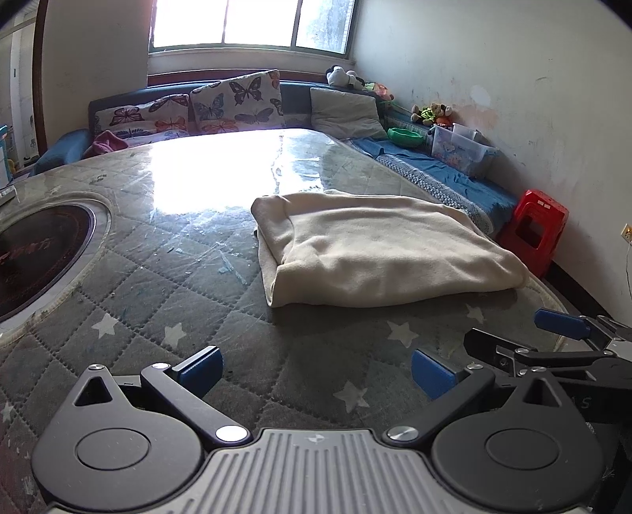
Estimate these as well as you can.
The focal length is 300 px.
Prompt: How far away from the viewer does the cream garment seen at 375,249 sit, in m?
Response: 0.255 meters

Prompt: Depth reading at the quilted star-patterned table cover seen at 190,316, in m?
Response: 0.199 meters

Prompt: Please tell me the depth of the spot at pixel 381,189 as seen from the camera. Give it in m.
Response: 0.437 meters

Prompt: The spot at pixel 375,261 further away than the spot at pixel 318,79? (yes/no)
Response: No

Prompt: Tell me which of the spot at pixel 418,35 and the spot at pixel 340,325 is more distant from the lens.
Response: The spot at pixel 418,35

